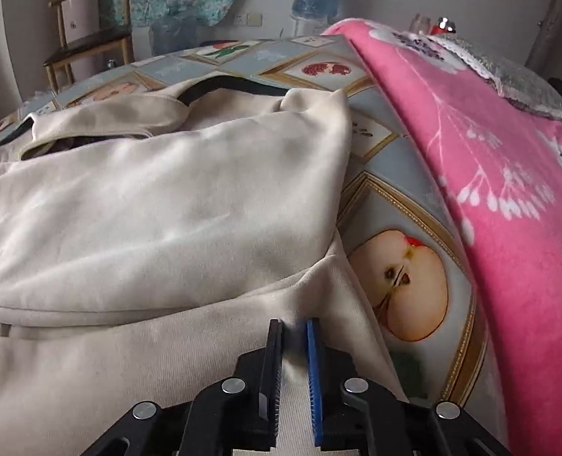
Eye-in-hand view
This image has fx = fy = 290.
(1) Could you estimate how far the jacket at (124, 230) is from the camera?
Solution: 0.167 meters
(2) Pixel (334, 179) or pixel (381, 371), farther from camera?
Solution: Pixel (334, 179)
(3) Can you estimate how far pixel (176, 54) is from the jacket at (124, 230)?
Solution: 0.434 meters
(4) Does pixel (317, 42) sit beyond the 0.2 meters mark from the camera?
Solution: Yes
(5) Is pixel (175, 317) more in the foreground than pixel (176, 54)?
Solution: Yes
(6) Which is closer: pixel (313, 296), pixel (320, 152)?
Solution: Pixel (313, 296)
